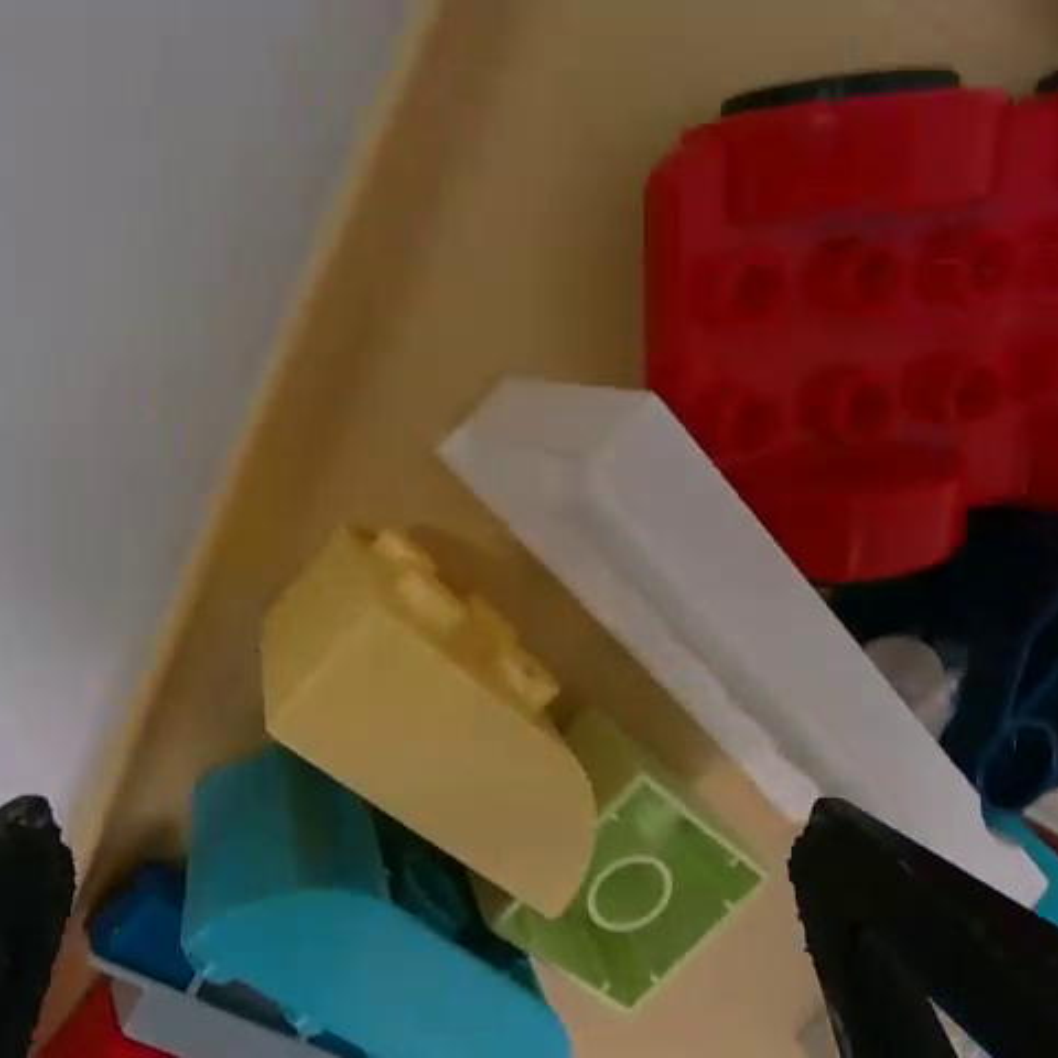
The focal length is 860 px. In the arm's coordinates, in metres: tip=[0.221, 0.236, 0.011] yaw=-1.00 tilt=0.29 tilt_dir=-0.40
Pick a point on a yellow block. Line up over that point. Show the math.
Yellow block: at (426, 728)
Going straight down, the gripper lands at: (408, 803)
Offset right in the picture ≈ 0.003 m
Offset up in the picture ≈ 0.010 m
Picture right, in the arm's axes = (cos(yaw), sin(yaw)) = (cos(-1.00), sin(-1.00)) = (0.540, -0.841)
Picture up, in the arm's axes = (-sin(yaw), cos(yaw)) = (0.841, 0.540)
Move = offset right × picture right + offset up × picture up = 0.003 × (0.540, -0.841) + 0.010 × (0.841, 0.540) = (0.010, 0.003) m
Goal = tip + move = (0.221, 0.236) + (0.010, 0.003) = (0.231, 0.239) m
Distance to move = √(0.010² + 0.003²) = 0.010 m
Lined up already (within 0.02 m)? 0.010 < 0.02, so yes
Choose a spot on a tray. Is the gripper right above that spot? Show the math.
Tray: at (538, 245)
Going straight down, the gripper lands at: (408, 803)
Offset right in the picture ≈ 0.026 m
Offset up in the picture ≈ 0.064 m
Picture right, in the arm's axes = (cos(yaw), sin(yaw)) = (cos(-1.00), sin(-1.00)) = (0.540, -0.841)
Picture up, in the arm's axes = (-sin(yaw), cos(yaw)) = (0.841, 0.540)
Move = offset right × picture right + offset up × picture up = 0.026 × (0.540, -0.841) + 0.064 × (0.841, 0.540) = (0.068, 0.013) m
Goal = tip + move = (0.221, 0.236) + (0.068, 0.013) = (0.289, 0.249) m
Distance to move = √(0.068² + 0.013²) = 0.069 m
Lined up (within 0.02 m)? 0.069 ≥ 0.02, so no
